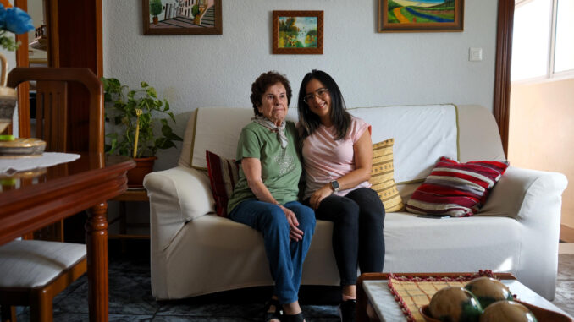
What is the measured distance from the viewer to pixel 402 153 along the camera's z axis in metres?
2.43

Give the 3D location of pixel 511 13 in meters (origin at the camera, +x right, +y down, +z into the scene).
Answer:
(1.42, -0.93, 2.71)

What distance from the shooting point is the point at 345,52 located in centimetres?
274

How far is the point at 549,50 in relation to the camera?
403 cm

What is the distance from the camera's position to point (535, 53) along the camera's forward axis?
4.39 meters

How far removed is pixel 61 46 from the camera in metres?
2.69

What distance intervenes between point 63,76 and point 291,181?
3.48 feet

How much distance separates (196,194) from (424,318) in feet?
4.07

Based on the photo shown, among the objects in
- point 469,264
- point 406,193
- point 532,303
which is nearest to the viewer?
point 532,303

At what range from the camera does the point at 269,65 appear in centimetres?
275

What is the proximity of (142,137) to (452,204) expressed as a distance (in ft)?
5.89

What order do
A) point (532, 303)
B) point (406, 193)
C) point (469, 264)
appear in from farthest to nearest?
point (406, 193) > point (469, 264) > point (532, 303)

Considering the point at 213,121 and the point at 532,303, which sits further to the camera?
the point at 213,121

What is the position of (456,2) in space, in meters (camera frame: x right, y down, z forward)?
(1.07, -1.00, 2.71)

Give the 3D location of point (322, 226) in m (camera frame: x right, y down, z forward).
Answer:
(0.15, 0.28, 1.85)

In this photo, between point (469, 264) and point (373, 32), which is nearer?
point (469, 264)

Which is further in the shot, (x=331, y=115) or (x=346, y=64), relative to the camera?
(x=346, y=64)

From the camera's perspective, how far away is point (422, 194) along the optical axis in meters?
2.20

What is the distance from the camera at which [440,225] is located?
1915 millimetres

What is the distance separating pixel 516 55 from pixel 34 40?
15.7 feet

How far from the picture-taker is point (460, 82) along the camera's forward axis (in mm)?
2770

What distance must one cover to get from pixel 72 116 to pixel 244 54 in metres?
1.17

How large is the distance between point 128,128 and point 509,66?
7.91 ft
